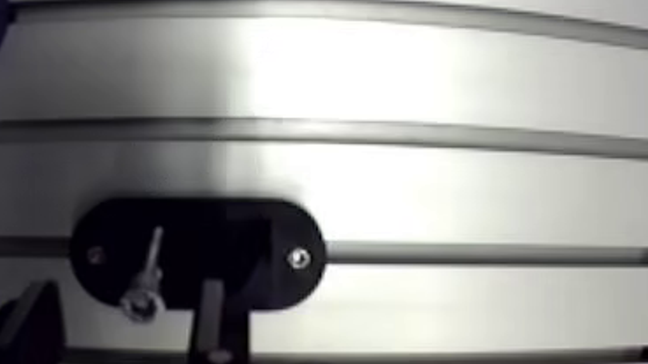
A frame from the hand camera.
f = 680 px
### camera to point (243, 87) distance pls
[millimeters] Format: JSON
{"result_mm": 263}

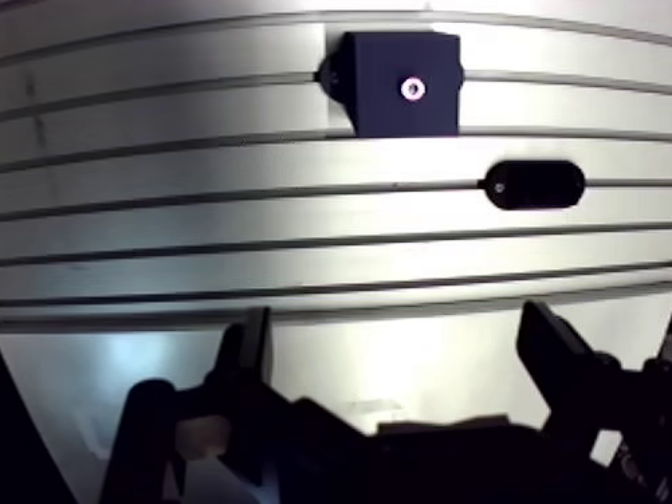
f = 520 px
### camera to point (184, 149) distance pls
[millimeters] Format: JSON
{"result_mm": 420}

